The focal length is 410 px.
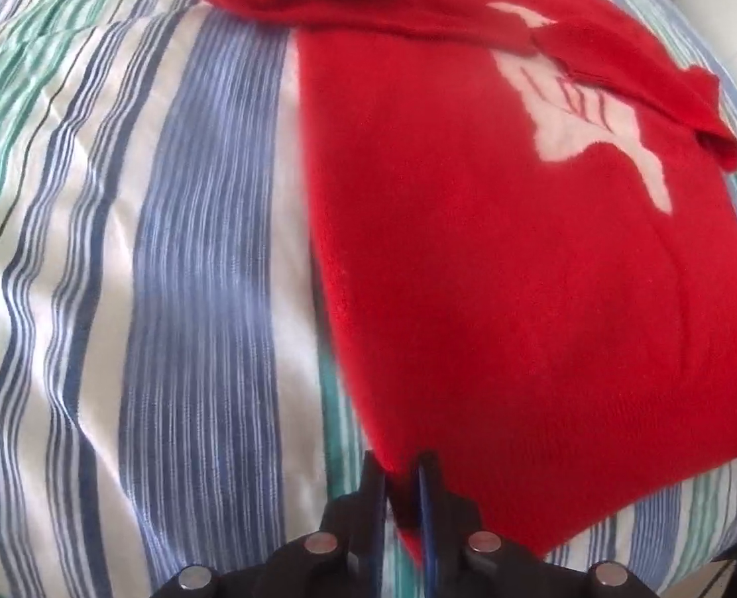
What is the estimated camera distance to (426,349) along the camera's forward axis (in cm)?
13.6

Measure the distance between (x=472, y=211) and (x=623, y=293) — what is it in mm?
83

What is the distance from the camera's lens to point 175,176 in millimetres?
145

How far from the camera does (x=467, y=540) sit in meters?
0.073

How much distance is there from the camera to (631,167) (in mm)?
203

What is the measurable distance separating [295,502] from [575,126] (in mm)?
239

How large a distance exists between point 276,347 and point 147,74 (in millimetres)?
157

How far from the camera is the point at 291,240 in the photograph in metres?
0.144

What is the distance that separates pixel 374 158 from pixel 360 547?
14.0 cm

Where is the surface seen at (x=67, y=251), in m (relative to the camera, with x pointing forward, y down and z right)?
(0.124, -0.022, -0.114)

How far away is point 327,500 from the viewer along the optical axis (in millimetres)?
115

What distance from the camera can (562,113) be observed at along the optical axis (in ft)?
0.677

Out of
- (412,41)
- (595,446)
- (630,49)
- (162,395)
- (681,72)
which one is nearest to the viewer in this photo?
(162,395)

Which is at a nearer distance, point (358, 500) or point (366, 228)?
point (358, 500)

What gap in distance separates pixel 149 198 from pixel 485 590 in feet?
0.537

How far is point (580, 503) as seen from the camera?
129 mm

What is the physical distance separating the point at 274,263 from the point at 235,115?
77 millimetres

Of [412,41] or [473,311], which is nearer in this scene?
[473,311]

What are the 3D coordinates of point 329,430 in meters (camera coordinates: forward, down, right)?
(0.123, 0.041, -0.013)

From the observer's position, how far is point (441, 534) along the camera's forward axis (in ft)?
0.250

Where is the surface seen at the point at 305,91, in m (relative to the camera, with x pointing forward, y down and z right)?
(0.171, -0.097, -0.030)

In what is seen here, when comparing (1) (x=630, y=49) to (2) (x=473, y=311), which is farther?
(1) (x=630, y=49)

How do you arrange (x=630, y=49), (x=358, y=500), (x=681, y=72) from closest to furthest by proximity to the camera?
(x=358, y=500), (x=630, y=49), (x=681, y=72)
